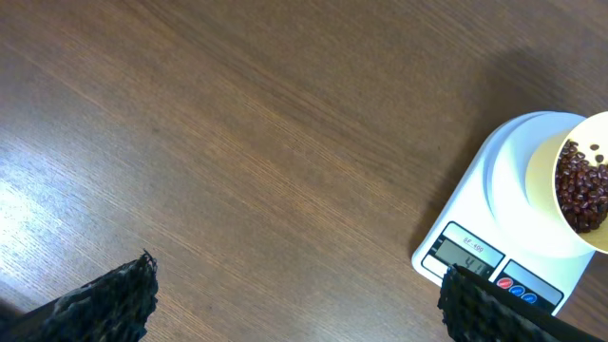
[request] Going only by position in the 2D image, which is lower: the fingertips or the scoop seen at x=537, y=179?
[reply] The fingertips are lower in the 2D image.
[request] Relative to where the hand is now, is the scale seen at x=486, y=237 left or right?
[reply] Right.
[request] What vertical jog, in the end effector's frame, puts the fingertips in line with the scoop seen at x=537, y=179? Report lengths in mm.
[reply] The up/down move of the end effector in its own frame that lines it up with the scoop seen at x=537, y=179 is 53 mm down.
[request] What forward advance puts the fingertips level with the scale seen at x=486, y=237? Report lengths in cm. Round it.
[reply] I'd say 18 cm.
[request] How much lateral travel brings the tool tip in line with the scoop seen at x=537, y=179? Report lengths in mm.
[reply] From here, 208 mm right.
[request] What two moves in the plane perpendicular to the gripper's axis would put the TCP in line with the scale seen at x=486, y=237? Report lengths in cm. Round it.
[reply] It's 18 cm right and 12 cm down in the gripper's frame.
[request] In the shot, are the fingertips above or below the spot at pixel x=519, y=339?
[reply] The fingertips appear above the spot at pixel x=519, y=339 in the shot.
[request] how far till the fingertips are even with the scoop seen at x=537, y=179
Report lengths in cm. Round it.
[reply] I'd say 17 cm.
